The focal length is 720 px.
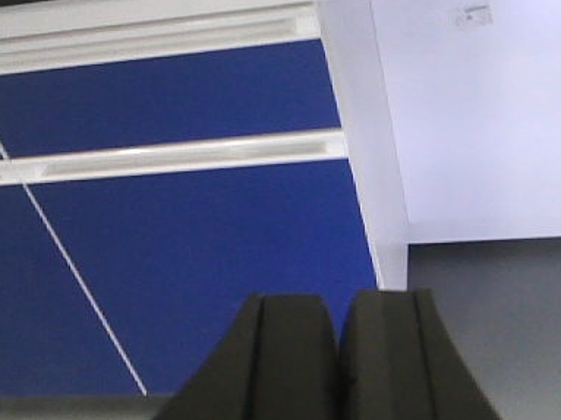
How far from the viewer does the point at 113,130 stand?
2.653 ft

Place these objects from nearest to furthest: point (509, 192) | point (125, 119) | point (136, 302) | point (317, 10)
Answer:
point (317, 10) < point (125, 119) < point (136, 302) < point (509, 192)

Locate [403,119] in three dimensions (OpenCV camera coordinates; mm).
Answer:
(198, -146, 1138)

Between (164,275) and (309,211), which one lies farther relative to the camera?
(164,275)

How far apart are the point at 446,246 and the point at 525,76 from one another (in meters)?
0.404

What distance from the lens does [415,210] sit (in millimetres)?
1260

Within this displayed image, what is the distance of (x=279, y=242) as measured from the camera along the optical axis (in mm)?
877

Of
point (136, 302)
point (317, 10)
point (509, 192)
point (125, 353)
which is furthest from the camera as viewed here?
point (509, 192)

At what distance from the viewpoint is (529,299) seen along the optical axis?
1.201 m

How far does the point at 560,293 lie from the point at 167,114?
76.1cm

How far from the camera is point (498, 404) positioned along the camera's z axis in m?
1.085

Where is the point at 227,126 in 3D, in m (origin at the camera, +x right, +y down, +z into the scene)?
(-0.056, -0.090, 0.777)

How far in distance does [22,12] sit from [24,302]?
18.04 inches

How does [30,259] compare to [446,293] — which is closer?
[30,259]

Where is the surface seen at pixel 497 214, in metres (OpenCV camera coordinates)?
(0.379, 0.008, 1.235)

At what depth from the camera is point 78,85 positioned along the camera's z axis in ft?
2.540

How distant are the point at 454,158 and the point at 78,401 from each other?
2.484ft

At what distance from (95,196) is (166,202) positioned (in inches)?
3.32

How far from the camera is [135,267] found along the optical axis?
0.946 metres

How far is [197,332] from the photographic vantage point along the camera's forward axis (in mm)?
1017

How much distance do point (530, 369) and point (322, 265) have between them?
17.07 inches

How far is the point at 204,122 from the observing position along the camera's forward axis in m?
0.777

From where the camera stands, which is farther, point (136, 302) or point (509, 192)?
point (509, 192)
